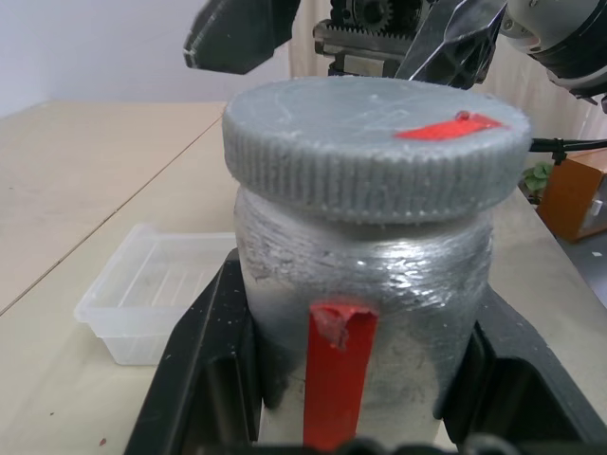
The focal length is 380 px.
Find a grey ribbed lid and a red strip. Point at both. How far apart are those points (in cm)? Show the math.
Grey ribbed lid: pixel (353, 177), depth ≈ 4.9 cm
Red strip: pixel (336, 426), depth ≈ 6.4 cm
Gap in the image plane ≈ 4.1 cm
Depth gap = 6.4 − 4.9 = 1.5 cm
Total distance = √(gap in the image plane² + depth gap²) = √(4.1² + 1.5²) = 4.4 cm
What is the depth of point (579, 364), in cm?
20.5
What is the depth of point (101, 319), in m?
0.184
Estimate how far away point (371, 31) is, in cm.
13.3
